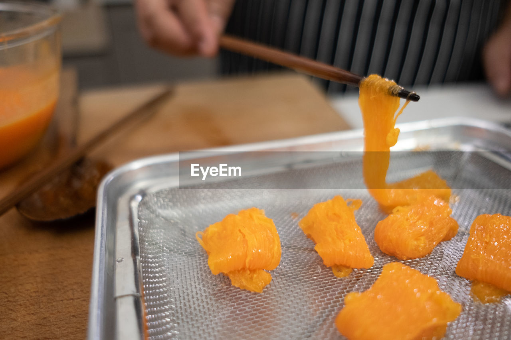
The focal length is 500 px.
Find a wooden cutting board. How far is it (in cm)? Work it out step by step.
Position in the image: (209, 115)
Endpoints: (80, 125), (328, 105)
Size in pixels = √((328 - 80)² + (125 - 105)²) = 249 px
Actual size ≈ 25.8 cm
Distance from the camera = focal length · actual size / size in pixels = 500 · 25.8 / 249 = 51.8 cm
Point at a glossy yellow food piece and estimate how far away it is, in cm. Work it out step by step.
Position in the image: (381, 145)
Endpoints: (365, 78), (408, 204)
Size in pixels = √((408 - 365)² + (204 - 78)²) = 133 px
Actual size ≈ 9.2 cm
Distance from the camera = focal length · actual size / size in pixels = 500 · 9.2 / 133 = 34.6 cm
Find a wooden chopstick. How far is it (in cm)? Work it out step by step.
Position in the image: (301, 64)
Endpoints: (220, 40), (419, 98)
Size in pixels = √((419 - 220)² + (98 - 40)²) = 207 px
Actual size ≈ 15.6 cm
Distance from the camera = focal length · actual size / size in pixels = 500 · 15.6 / 207 = 37.7 cm
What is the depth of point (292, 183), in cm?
38.2
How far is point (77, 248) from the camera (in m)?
0.355
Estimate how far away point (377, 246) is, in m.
0.329
